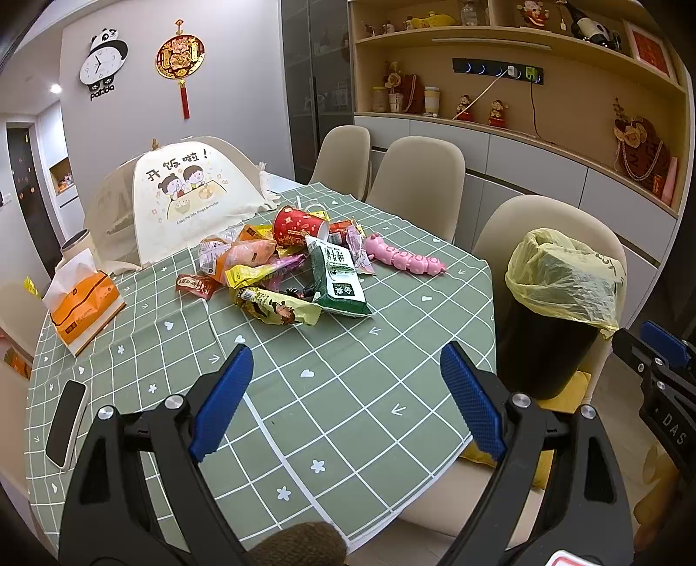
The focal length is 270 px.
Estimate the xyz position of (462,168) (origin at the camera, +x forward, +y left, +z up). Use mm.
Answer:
(872, -438, 408)

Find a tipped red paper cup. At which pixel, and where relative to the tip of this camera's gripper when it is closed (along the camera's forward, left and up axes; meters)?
(298, 226), offset (0.308, 0.078, 0.121)

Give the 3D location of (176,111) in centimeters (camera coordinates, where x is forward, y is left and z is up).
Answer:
(135.3, 121.4, 119.8)

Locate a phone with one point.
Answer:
(65, 422)

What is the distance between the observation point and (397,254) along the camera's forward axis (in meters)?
0.424

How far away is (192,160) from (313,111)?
1.392m

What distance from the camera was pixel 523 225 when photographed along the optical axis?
1.460ft

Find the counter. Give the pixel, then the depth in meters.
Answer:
(348, 392), 0.265 meters

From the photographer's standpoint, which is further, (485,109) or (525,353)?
(485,109)

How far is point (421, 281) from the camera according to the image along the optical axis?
40.6 cm

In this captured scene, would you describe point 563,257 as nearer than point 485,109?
Yes

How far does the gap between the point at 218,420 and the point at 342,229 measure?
1.456 feet

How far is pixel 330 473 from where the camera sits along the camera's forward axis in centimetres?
19.4

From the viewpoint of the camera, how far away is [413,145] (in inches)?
39.22

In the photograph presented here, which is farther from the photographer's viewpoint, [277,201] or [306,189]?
[306,189]

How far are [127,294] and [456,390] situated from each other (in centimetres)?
57.0

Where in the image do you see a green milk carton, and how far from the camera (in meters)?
(337, 278), 0.357 meters

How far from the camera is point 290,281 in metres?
0.418

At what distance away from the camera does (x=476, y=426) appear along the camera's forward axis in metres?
0.074

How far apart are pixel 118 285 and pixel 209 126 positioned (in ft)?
5.654

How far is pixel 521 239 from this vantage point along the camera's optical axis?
448 mm
